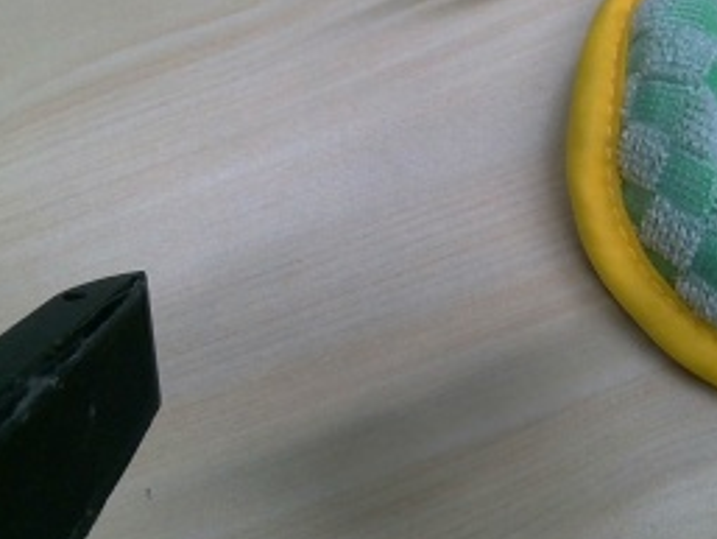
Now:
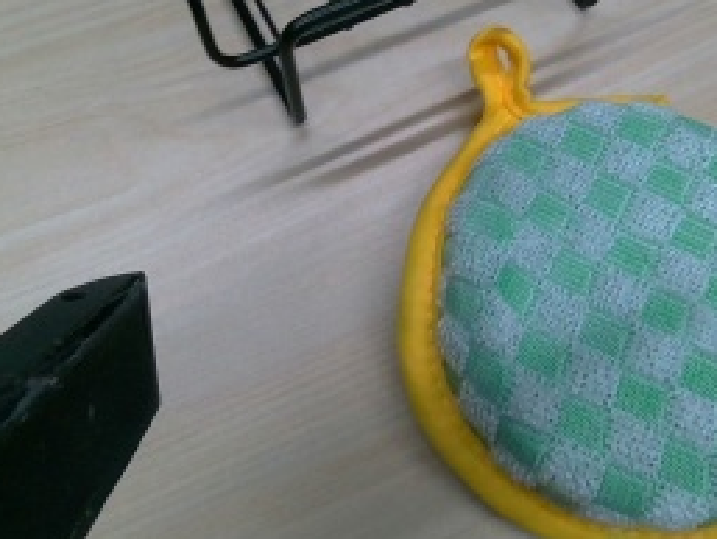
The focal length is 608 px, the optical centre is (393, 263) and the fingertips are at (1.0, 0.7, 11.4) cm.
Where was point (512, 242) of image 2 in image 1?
out of view
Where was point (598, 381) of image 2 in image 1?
out of view
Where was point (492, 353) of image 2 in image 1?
[700, 156]
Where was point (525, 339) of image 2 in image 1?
out of view
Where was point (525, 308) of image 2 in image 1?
out of view
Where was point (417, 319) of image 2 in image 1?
[594, 134]
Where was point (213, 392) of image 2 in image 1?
[350, 217]
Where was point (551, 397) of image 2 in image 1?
out of view
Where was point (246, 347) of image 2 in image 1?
[387, 172]
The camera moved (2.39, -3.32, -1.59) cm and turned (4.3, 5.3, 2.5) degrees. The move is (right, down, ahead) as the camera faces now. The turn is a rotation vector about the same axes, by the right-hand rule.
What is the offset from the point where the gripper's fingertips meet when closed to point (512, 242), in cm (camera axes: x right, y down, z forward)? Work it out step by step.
In image 1: out of view, so can't triangulate
Depth by eye ≈ 14.5 cm
Right of the camera = (x - centre x) * depth / focal length = (512 - 393) * 14.5 / 608 = 2.8 cm
Down from the camera = (y - centre y) * depth / focal length = (242 - 263) * 14.5 / 608 = -0.5 cm
Offset = (right, down, depth) - fingertips = (2.8, -0.5, 14.5) - (1.0, 0.7, 11.4) = (1.8, -1.2, 3.1) cm
Between the fingers? no
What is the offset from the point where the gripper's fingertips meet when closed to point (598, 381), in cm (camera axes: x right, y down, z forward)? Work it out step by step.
In image 1: out of view, so can't triangulate
Depth by eye ≈ 13.7 cm
Right of the camera = (x - centre x) * depth / focal length = (598 - 393) * 13.7 / 608 = 4.6 cm
Down from the camera = (y - centre y) * depth / focal length = (381 - 263) * 13.7 / 608 = 2.7 cm
Offset = (right, down, depth) - fingertips = (4.6, 2.7, 13.7) - (1.0, 0.7, 11.4) = (3.6, 2.0, 2.3) cm
Between the fingers? no
